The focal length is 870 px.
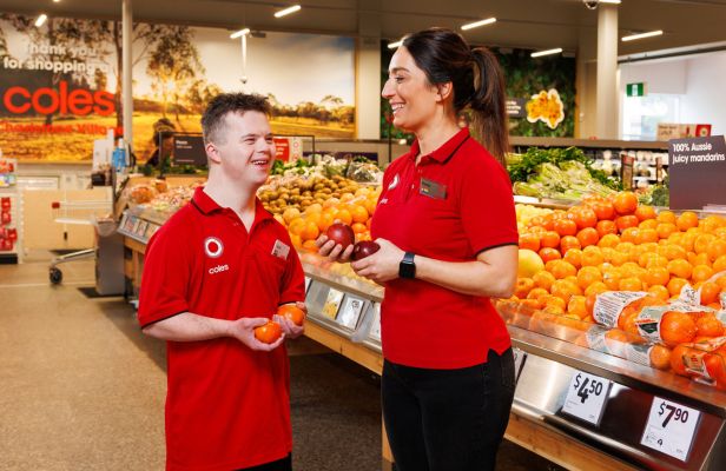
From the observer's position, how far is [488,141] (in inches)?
79.0

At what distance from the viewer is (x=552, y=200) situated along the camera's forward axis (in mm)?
4254

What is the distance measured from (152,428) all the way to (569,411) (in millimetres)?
2639

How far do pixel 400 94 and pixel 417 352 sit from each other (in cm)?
56

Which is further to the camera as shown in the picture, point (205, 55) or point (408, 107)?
point (205, 55)

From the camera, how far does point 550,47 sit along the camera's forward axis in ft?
67.4

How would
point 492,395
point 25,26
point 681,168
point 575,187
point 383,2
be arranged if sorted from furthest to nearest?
1. point 383,2
2. point 25,26
3. point 575,187
4. point 681,168
5. point 492,395

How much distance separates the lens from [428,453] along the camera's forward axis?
191 centimetres

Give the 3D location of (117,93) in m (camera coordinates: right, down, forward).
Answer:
(-4.54, -2.62, 16.11)

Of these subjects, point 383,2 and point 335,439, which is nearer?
point 335,439

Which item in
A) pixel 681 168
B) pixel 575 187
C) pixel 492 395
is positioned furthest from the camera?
pixel 575 187

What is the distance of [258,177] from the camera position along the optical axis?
202cm

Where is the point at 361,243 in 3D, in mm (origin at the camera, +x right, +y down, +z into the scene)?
(-4, 17, 1883)

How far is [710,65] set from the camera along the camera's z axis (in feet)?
81.8

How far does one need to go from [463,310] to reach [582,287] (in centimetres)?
118

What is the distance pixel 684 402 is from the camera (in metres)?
1.82

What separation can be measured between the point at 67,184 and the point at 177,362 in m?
14.4

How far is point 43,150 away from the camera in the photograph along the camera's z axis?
612 inches

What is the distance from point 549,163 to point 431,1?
14217mm

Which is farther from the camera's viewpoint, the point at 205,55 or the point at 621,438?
the point at 205,55

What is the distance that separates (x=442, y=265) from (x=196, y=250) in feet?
1.85

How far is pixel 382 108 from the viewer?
730 inches

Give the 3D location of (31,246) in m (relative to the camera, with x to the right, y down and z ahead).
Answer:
(-4.35, 0.15, 11.45)
